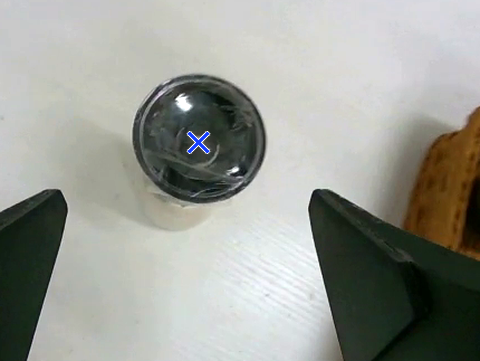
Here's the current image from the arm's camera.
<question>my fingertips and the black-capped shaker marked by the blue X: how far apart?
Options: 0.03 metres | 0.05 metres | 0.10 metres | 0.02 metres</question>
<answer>0.05 metres</answer>
